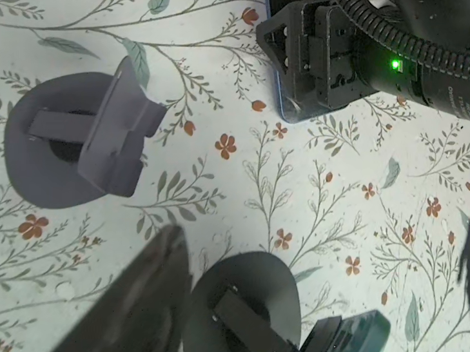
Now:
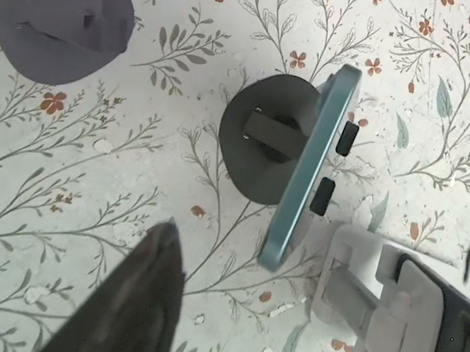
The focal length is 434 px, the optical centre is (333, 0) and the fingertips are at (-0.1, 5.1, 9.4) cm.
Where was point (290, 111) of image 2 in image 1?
[263, 297]
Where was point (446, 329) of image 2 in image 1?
out of view
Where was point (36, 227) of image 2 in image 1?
out of view
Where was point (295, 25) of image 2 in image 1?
[289, 201]
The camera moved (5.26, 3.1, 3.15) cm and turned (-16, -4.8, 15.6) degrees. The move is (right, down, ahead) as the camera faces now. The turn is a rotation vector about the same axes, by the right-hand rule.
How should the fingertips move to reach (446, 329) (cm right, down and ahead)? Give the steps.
Same point in image 1: out of view, so can't triangulate
Depth ≈ 20.5 cm
Right of the camera ≈ 5.4 cm
Down from the camera ≈ 14.6 cm
Offset = (right, down, depth) - fingertips = (5.4, 14.6, 20.5) - (-0.1, 5.1, 9.4) = (5.5, 9.5, 11.1) cm
Between the fingers? no
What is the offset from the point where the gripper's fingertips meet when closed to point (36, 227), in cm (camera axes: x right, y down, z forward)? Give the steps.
Same point in image 1: out of view, so can't triangulate
Depth ≈ 27.1 cm
Right of the camera ≈ -18.5 cm
Down from the camera ≈ 13.4 cm
Offset = (right, down, depth) - fingertips = (-18.5, 13.4, 27.1) - (-0.1, 5.1, 9.4) = (-18.4, 8.3, 17.7) cm
Between the fingers? no
